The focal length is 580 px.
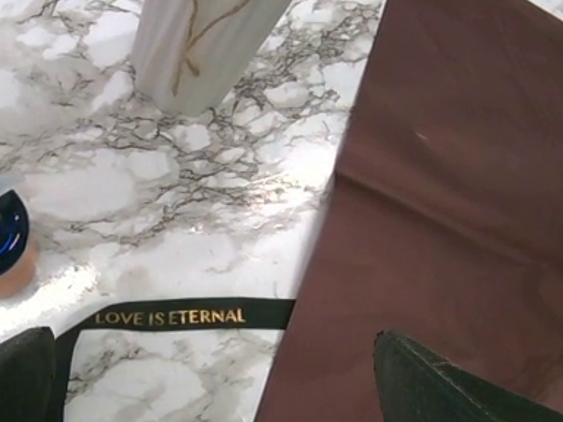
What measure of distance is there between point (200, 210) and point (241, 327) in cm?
9.8

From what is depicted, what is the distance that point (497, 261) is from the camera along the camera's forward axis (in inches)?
21.59

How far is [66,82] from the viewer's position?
43.4 centimetres

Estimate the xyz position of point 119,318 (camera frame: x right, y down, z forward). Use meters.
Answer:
(-0.118, 0.079, 0.407)

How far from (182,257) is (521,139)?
1.175ft

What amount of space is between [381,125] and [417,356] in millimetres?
426

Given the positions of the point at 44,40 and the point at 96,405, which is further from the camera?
the point at 44,40

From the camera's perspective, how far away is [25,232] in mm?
277

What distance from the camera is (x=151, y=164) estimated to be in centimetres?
44.5

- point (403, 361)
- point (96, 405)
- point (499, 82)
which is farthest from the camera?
point (499, 82)

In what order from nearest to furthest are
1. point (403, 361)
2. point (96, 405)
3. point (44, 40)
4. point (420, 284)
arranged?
1. point (403, 361)
2. point (96, 405)
3. point (44, 40)
4. point (420, 284)

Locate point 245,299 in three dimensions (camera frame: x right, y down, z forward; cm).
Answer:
(-2.9, 7.0, 44.8)

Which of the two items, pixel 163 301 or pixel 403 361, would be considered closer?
pixel 403 361

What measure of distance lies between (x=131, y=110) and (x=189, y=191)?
0.252 ft

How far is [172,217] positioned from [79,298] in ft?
0.305

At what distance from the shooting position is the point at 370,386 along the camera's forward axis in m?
0.476

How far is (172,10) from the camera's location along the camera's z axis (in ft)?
1.099

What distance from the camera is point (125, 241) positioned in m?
0.425

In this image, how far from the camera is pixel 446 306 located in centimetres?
51.7

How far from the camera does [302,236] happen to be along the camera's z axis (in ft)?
1.576

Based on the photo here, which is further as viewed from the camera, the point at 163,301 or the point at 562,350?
the point at 562,350

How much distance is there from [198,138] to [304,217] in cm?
10.8

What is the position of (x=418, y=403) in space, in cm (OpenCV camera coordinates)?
(2.8, 3.9, 11.5)
